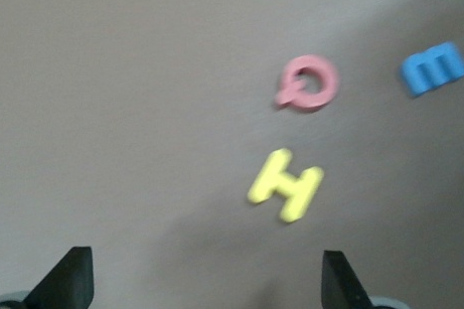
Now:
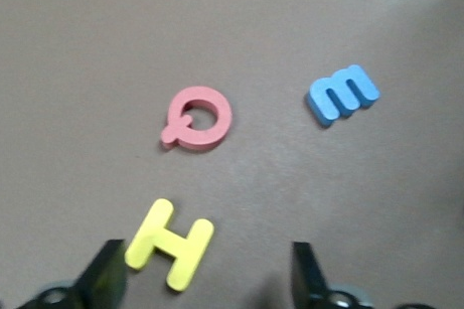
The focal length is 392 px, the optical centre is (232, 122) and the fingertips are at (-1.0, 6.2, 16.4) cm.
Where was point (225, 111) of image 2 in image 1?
[330, 78]
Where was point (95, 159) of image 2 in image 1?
[222, 112]
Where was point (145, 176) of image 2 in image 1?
[263, 129]
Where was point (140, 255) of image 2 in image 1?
[261, 191]
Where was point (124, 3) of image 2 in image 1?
out of view
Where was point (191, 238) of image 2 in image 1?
[301, 181]
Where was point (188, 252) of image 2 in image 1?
[299, 192]
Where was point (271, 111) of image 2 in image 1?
[369, 80]
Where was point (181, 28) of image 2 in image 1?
[291, 0]
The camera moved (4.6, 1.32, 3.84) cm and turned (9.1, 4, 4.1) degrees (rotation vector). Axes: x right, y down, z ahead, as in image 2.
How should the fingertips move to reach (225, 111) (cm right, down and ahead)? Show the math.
In image 1: (330, 78)
Lens distortion: small
With the camera's turn undone = (330, 78) rotated by (-9.1, -4, -4.1) degrees = (300, 135)
Shift in x = 300 - 225 = 75 px
Pixels from centre = 300 - 232 = 68 px
Depth = (focal length · move right - pixels from centre · move ahead) / shift = (392 · 4.6 - 68 · 3.84) / 75 = (1803.2 - 261.12) / 75 = 1542.08 / 75 = 20.6 cm
Right of the camera = (x - centre x) · depth / focal length = (225 - 232) · 20.6 / 392 = -0.4 cm
Down from the camera = (y - centre y) · depth / focal length = (111 - 122) · 20.6 / 392 = -0.6 cm
Offset = (right, down, depth) - fingertips = (-0.4, -0.6, 20.6) - (-1.0, 6.2, 16.4) = (0.6, -6.8, 4.2) cm
Between the fingers? no
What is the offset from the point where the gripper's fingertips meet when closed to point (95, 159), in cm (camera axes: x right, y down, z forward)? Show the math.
In image 1: (222, 112)
Lens distortion: small
With the camera's turn undone = (222, 112) rotated by (-9.1, -4, -4.1) degrees = (196, 176)
Shift in x = 196 - 95 = 101 px
Pixels from centre = 196 - 232 = -36 px
Depth = (focal length · move right - pixels from centre · move ahead) / shift = (392 · 4.6 - (-36) · 3.84) / 101 = (1803.2 - (-138.24)) / 101 = 1941.44 / 101 = 19.2 cm
Right of the camera = (x - centre x) · depth / focal length = (95 - 232) · 19.2 / 392 = -6.7 cm
Down from the camera = (y - centre y) · depth / focal length = (159 - 122) · 19.2 / 392 = 1.8 cm
Offset = (right, down, depth) - fingertips = (-6.7, 1.8, 19.2) - (-1.0, 6.2, 16.4) = (-5.7, -4.4, 2.8) cm
Between the fingers? no
